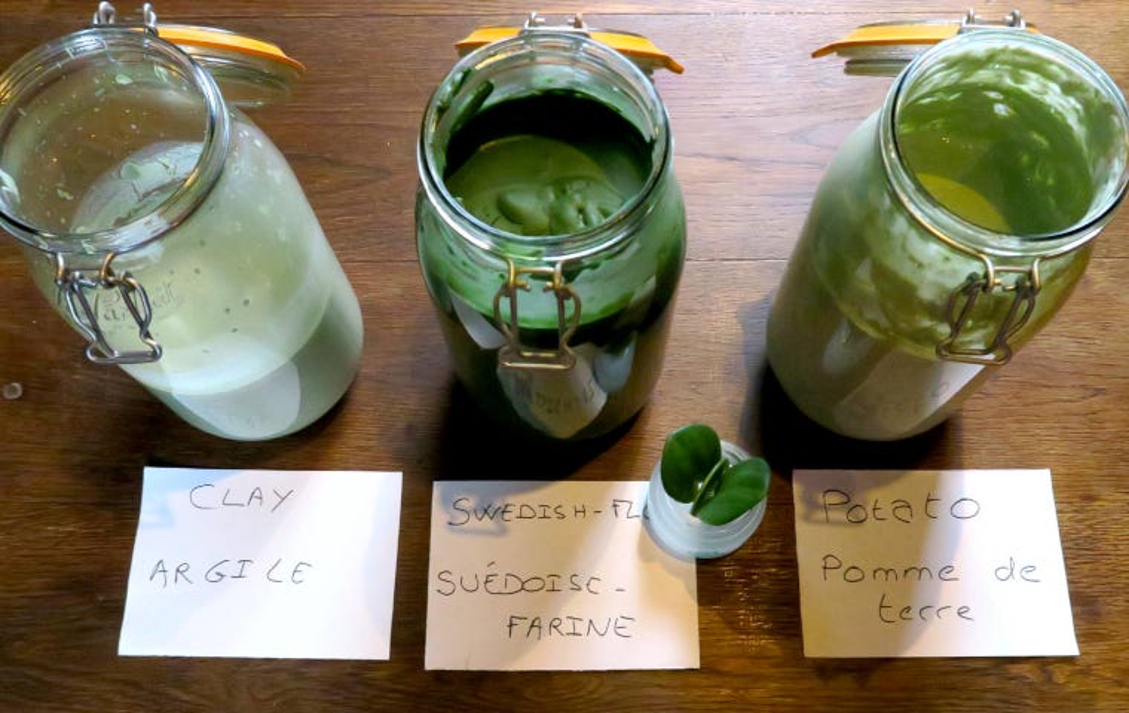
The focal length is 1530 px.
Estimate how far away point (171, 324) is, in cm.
69.7
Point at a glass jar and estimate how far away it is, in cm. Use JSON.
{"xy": [550, 229], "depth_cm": 69.4}
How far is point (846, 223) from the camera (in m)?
0.697
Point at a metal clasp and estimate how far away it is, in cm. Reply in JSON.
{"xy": [89, 311], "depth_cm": 66.4}
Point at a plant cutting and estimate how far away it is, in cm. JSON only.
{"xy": [704, 495], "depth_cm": 73.4}
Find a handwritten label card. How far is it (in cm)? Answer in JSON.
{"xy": [263, 563], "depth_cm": 78.8}
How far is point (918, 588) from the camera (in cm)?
78.2
